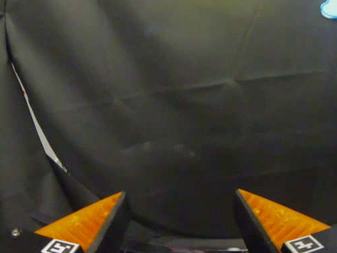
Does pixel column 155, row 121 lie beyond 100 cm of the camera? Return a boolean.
False
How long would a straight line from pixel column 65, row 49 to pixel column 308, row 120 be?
It comes to 72.1 cm.
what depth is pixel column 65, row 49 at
The depth is 48.6 cm.
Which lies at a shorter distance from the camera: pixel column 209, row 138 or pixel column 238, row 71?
The closer one is pixel column 238, row 71.
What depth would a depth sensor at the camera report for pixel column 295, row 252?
Roughly 6.3 cm from the viewpoint.
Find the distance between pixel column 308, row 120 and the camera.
I'd say 56.2 cm.
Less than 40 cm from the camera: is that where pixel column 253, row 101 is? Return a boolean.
False
